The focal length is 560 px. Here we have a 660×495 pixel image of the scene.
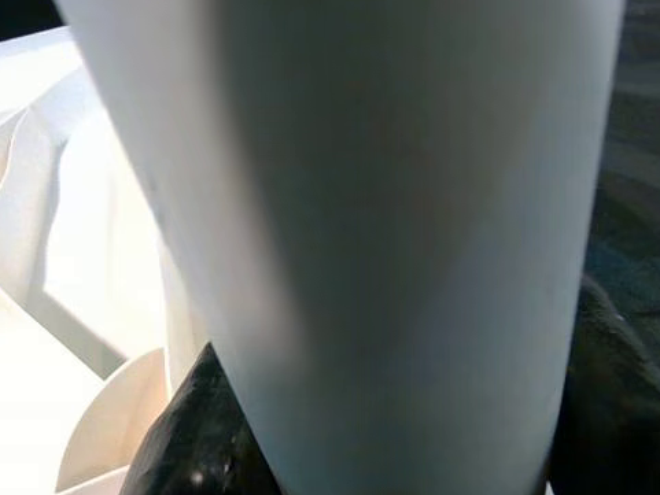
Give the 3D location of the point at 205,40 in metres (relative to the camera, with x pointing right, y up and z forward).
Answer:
(-0.009, 0.015, 0.041)

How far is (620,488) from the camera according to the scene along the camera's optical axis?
0.198ft

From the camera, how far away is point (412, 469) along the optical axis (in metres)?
0.06

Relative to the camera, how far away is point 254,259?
0.171 ft

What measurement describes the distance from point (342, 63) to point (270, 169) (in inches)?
0.42

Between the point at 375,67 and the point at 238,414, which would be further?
the point at 238,414

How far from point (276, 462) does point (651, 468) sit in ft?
0.13

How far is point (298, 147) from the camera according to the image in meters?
0.04

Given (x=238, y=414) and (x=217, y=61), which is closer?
(x=217, y=61)

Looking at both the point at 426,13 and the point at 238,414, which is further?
the point at 238,414

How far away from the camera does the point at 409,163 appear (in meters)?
0.04

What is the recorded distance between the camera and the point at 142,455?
0.212 feet

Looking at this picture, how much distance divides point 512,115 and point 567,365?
33 millimetres

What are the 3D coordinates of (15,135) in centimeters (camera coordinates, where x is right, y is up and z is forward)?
(-14.6, 5.3, 26.0)

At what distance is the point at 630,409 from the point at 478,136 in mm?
36

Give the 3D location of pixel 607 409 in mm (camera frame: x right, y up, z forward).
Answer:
(30, -18, 60)

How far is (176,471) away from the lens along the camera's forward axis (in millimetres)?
60

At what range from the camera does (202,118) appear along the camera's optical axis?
0.04m

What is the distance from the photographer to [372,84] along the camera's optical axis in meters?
0.04
